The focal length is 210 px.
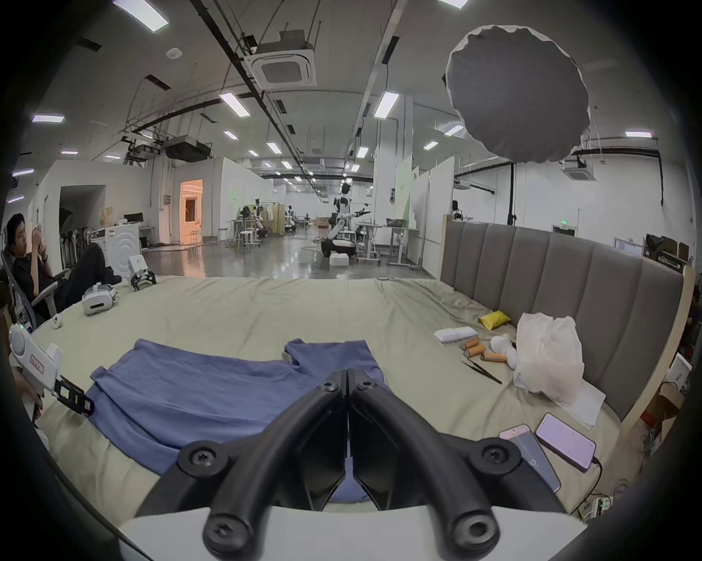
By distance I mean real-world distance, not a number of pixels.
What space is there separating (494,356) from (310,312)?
1.879 ft

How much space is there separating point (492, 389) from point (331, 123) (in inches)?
307.43

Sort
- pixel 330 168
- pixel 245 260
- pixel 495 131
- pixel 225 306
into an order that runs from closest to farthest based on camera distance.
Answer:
pixel 225 306 < pixel 495 131 < pixel 245 260 < pixel 330 168

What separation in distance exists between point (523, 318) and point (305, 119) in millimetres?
7854

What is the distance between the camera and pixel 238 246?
4907 millimetres

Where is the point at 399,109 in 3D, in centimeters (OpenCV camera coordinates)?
(143.8, -513.5, 472.8)

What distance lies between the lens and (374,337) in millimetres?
548

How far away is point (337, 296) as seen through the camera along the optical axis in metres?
0.838

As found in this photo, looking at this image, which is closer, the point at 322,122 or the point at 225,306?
the point at 225,306

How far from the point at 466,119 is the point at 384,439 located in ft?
4.217

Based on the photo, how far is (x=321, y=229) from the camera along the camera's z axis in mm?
6747

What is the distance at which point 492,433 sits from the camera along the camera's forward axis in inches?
9.32

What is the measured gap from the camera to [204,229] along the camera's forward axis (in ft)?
18.555

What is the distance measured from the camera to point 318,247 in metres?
5.177

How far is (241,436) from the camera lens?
227 millimetres

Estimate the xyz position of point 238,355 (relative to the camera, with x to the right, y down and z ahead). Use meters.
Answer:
(-0.261, 0.172, 0.416)

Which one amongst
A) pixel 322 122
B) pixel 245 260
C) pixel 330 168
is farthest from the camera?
pixel 330 168

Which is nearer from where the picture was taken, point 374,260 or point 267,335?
point 267,335

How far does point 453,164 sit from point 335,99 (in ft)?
16.232

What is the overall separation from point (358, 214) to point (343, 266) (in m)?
1.182

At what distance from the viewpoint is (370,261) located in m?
4.048

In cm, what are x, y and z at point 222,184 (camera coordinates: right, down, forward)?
(-414.5, -309.7, 539.5)

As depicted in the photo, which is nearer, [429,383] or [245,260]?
[429,383]
